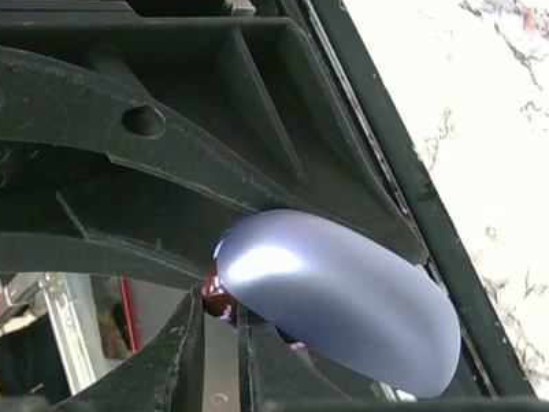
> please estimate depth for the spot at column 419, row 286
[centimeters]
11.8 centimeters
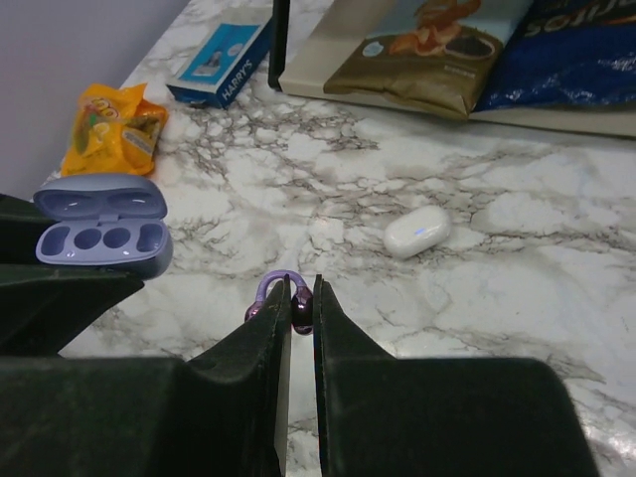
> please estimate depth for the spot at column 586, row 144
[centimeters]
37.8 centimeters
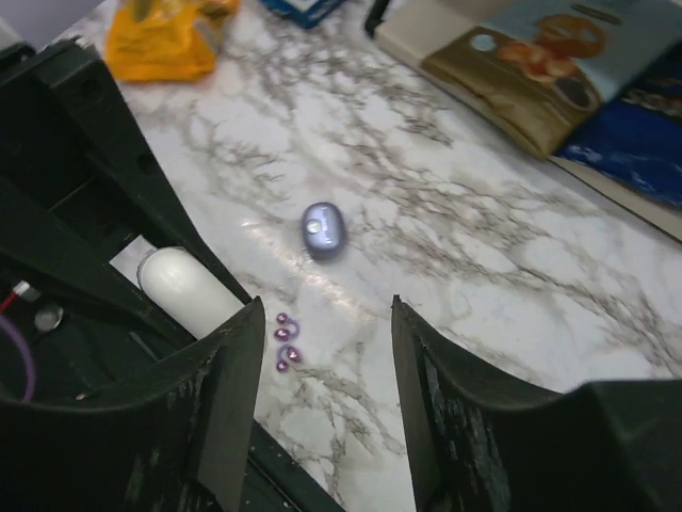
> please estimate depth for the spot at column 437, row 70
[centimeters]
50.0 centimeters
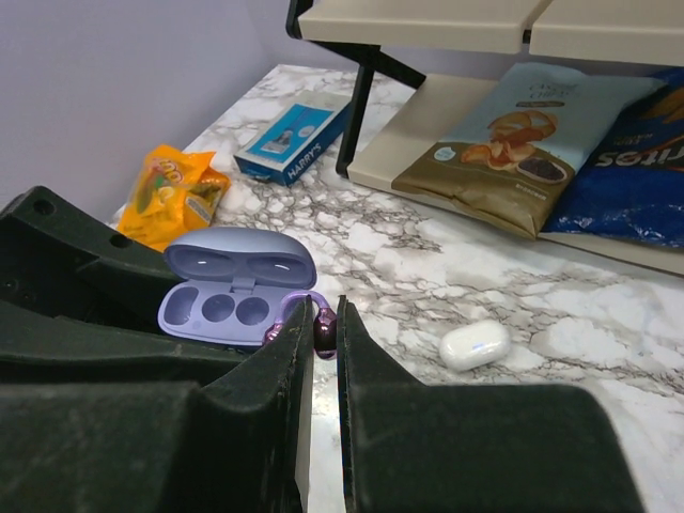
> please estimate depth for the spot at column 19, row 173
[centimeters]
62.4 centimeters
